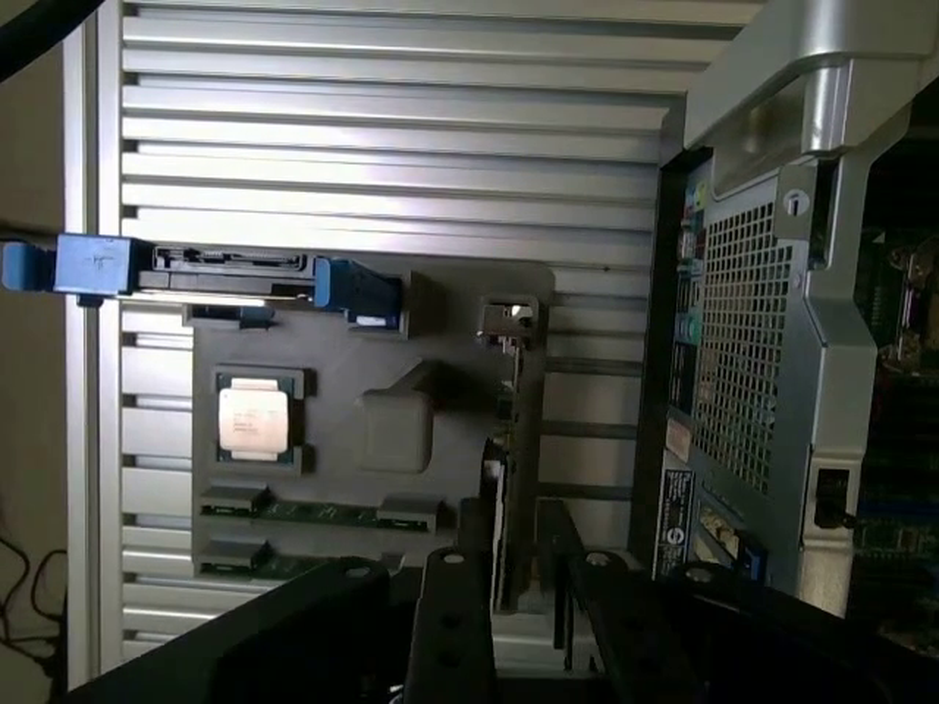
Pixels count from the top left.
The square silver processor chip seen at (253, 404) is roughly 4 cm across.
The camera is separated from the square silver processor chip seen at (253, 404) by 34 cm.
